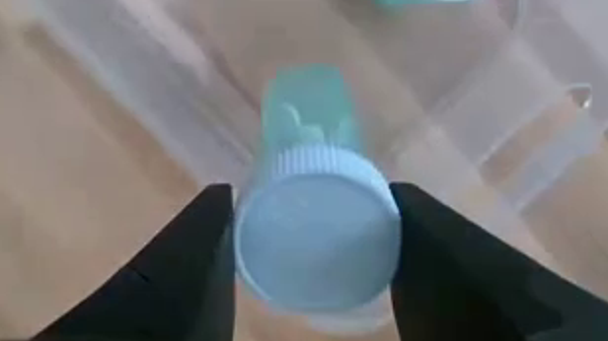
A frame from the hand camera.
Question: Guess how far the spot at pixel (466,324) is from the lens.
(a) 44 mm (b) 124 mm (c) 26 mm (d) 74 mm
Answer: d

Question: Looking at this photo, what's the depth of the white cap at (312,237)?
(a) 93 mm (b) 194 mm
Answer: a

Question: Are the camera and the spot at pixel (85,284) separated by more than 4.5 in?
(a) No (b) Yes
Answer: b

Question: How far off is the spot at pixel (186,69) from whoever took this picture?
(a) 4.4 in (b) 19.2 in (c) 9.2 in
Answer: c

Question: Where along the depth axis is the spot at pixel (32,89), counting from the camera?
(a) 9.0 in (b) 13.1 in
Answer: a

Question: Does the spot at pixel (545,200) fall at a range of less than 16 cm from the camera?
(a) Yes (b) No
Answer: b

